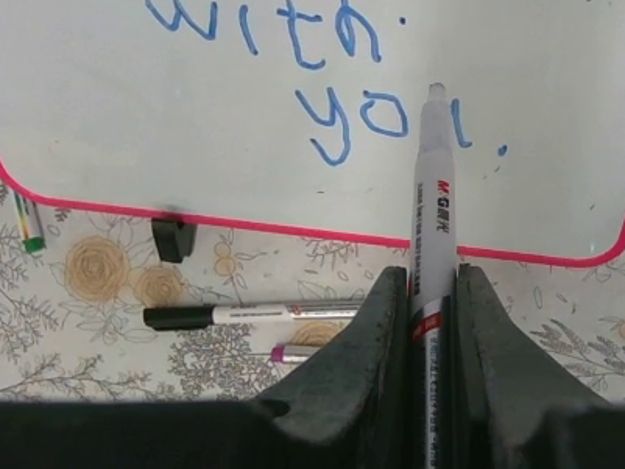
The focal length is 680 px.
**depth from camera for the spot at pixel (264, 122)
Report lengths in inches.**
13.1 in

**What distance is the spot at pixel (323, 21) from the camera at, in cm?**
28.3 cm

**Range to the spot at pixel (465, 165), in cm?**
32.0 cm

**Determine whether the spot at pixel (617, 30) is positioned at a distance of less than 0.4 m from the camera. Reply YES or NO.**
YES

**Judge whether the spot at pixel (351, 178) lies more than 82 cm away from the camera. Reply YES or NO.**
NO

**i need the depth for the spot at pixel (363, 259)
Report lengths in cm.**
40.1 cm

